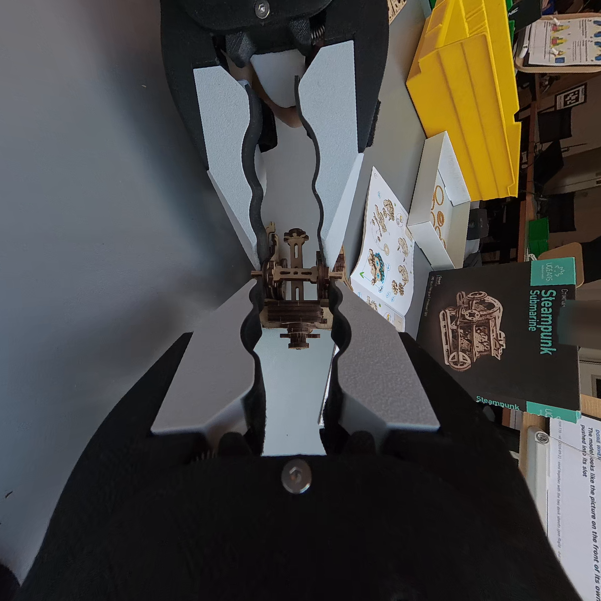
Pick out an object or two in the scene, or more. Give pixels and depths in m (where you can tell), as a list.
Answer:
- white box [439, 201]
- black kit box [500, 331]: 0.325 m
- open instruction booklet [387, 247]: 0.321 m
- model [294, 292]: 0.152 m

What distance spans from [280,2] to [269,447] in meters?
0.254

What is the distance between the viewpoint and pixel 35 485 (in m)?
0.112

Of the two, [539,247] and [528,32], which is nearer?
[528,32]

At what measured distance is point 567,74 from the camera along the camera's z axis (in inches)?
129.24

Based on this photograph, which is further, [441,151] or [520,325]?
[441,151]

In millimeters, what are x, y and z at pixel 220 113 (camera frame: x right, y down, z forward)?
(-38, -88, 119)

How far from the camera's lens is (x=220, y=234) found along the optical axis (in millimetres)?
175

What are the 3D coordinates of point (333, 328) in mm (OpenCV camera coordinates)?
(14, 12, 108)

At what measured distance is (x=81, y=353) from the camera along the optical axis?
12.4 cm

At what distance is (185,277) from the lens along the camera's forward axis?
15.8 cm

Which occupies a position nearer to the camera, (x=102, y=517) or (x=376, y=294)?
(x=102, y=517)

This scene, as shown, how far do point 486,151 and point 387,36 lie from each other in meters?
0.442

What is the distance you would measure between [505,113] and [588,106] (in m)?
5.560

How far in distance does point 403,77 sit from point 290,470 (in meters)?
0.516

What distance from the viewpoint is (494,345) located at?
323mm

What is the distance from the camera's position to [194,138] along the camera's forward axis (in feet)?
0.406

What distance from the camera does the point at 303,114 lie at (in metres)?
0.114
